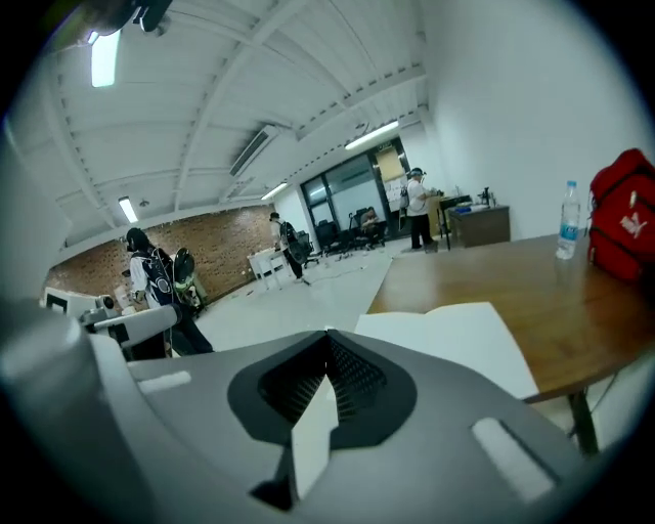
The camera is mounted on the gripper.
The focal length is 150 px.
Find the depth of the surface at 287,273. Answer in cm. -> 417.5
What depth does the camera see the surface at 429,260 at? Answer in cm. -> 54.6
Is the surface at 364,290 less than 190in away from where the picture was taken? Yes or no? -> Yes
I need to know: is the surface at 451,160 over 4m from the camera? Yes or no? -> No
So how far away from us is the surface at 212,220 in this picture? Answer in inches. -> 156.9
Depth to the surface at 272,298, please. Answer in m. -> 2.771
